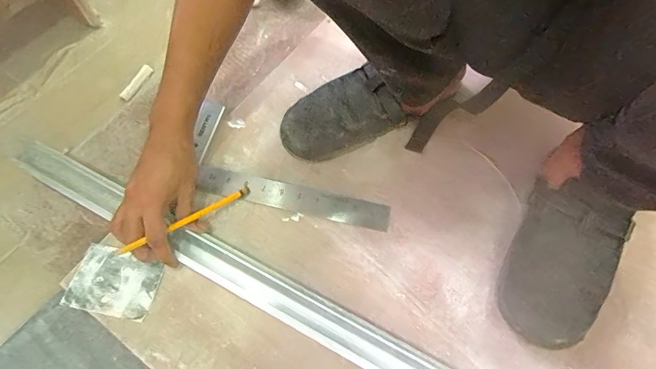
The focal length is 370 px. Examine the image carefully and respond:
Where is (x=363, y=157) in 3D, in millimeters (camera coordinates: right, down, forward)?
(51, -38, 535)

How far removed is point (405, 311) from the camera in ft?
1.456

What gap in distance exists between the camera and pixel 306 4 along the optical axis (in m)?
0.680

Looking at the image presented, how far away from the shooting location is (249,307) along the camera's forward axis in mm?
446

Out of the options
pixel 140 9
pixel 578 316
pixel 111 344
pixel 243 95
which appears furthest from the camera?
pixel 140 9

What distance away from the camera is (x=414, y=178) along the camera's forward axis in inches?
20.60

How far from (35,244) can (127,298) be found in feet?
0.523

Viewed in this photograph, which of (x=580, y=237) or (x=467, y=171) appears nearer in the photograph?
(x=580, y=237)

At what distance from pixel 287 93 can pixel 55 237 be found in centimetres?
37.7

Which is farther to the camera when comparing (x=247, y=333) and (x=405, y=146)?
(x=405, y=146)

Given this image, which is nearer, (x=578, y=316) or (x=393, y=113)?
(x=578, y=316)

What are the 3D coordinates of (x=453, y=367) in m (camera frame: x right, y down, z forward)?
(0.141, 0.204, 0.416)

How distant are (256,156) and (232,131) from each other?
58 millimetres

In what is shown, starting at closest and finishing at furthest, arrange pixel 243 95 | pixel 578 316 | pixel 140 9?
pixel 578 316
pixel 243 95
pixel 140 9

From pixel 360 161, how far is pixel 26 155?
47.4cm

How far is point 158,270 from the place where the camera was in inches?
18.15

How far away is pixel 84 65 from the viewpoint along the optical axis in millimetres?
687

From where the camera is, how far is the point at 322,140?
50.3 centimetres

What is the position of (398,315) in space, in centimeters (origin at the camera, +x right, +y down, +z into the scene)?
(8.4, 15.5, 44.2)

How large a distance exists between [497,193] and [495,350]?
0.194 metres

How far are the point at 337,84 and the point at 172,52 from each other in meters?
0.223

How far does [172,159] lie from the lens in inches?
16.71

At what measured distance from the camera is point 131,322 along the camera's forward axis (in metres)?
0.433
